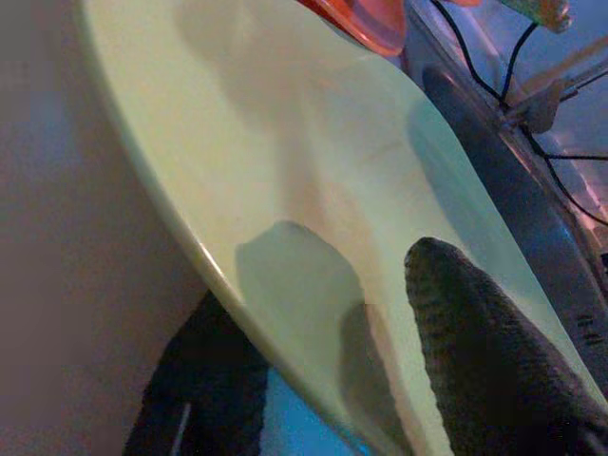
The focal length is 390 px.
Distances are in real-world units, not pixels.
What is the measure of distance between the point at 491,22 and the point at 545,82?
11.7 cm

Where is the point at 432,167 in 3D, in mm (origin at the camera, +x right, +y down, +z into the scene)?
(70, -33, 214)

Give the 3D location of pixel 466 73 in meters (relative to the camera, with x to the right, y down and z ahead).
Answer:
(0.188, -0.181, 0.452)

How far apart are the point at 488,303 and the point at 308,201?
5.4 centimetres

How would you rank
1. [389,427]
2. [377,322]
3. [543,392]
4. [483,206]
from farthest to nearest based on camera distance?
1. [483,206]
2. [377,322]
3. [389,427]
4. [543,392]

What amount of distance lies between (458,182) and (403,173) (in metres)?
0.062

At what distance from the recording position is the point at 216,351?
62 mm

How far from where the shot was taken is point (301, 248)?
94 mm

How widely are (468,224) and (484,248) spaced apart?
15mm

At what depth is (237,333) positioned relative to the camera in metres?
0.065

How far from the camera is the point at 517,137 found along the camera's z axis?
0.529 metres

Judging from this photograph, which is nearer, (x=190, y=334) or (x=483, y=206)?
(x=190, y=334)

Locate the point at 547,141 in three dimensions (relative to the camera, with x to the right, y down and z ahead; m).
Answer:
(0.397, -0.144, 0.634)

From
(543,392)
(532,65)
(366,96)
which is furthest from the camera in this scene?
(532,65)

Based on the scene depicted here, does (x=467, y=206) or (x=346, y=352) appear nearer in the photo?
(x=346, y=352)

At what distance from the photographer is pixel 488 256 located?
20.2 centimetres

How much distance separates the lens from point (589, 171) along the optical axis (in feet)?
2.298

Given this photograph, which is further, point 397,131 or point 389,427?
point 397,131

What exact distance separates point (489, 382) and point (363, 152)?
0.112 m

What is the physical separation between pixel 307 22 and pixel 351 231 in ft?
0.353

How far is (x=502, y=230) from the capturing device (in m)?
0.237

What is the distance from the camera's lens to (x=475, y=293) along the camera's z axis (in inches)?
2.86

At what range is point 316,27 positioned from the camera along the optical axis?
180 millimetres
